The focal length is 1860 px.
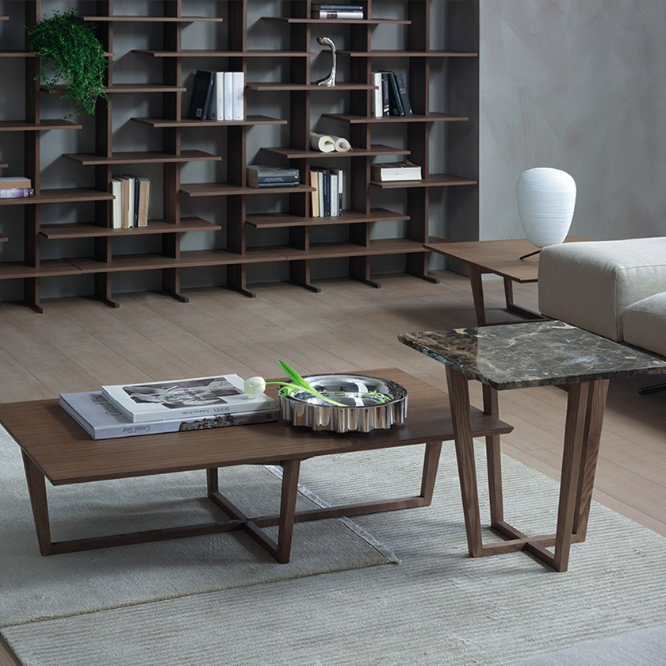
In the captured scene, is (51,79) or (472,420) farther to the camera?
(51,79)

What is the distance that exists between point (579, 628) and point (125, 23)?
5967 millimetres

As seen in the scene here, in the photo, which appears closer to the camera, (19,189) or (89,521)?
(89,521)

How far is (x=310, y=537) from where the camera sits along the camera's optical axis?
15.0 ft

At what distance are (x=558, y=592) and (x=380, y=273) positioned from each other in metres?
6.50

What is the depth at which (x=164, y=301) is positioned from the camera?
933 cm

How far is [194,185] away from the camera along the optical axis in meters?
9.56

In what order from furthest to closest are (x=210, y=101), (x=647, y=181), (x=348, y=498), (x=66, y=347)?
(x=647, y=181)
(x=210, y=101)
(x=66, y=347)
(x=348, y=498)

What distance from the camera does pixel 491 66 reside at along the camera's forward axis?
10.0m

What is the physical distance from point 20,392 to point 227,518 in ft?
7.11

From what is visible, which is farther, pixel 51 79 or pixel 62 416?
pixel 51 79

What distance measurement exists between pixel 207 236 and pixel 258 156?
1.67ft

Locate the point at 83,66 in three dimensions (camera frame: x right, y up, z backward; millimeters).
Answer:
(-1128, 1203, -8398)

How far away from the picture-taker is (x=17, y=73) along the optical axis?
890cm

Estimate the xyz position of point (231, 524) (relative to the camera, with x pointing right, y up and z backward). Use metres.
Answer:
(-0.25, -0.48, -4.62)

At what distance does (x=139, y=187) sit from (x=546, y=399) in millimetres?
3097

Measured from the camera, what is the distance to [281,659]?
3605 millimetres

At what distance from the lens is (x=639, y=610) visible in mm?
3968

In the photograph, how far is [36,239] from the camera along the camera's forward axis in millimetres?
8893

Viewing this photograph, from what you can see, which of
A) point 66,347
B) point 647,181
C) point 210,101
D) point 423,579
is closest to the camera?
point 423,579

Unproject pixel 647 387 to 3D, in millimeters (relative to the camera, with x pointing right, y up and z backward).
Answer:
(1175, -203, -6940)

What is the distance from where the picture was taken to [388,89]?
9919 mm

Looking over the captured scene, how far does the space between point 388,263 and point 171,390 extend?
19.9 ft
